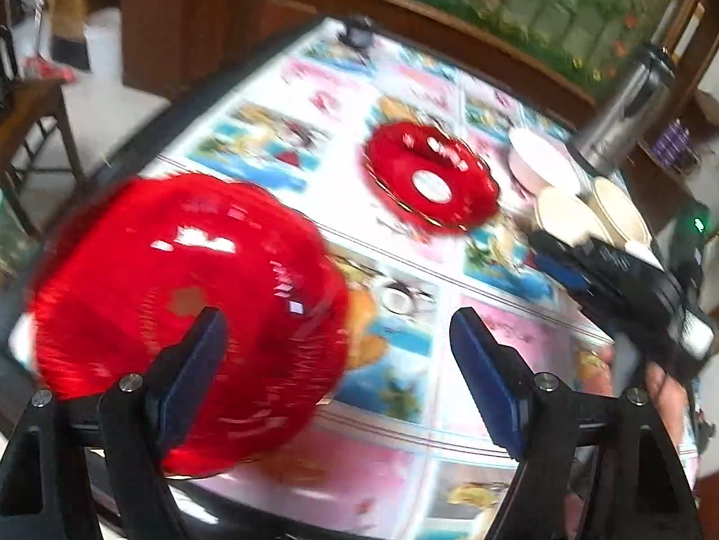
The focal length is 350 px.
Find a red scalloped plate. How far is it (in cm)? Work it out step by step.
Position in the image: (438, 185)
Edges: (378, 127), (478, 224)
Size in the image = sqrt((478 - 378)^2 + (224 - 127)^2) = 139 px
Real size ≈ 15.2 cm
Distance from the camera = focal length * real size / size in the image = 350 * 15.2 / 139 = 38.3 cm
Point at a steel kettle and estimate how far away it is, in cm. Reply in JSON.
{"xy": [610, 127], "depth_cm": 49.4}
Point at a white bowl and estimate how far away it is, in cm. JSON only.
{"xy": [607, 196], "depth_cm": 46.8}
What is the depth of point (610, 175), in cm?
55.4
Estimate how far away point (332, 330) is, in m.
0.198
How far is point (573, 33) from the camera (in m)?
1.048
